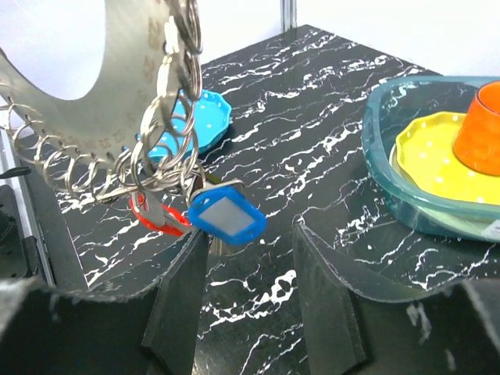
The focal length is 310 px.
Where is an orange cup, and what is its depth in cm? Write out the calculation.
Location: (476, 146)
Edge pixels: (476, 92), (476, 171)
Size in the image = 171 − 92 = 79 px
Real size ≈ 9.7 cm
Distance = focal length × real size / size in the image = 310 × 9.7 / 79 = 38.1 cm
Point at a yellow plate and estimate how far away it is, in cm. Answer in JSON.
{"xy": [427, 159], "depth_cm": 41.2}
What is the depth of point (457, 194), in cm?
36.8
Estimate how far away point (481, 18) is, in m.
0.502
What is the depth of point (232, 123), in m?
0.545
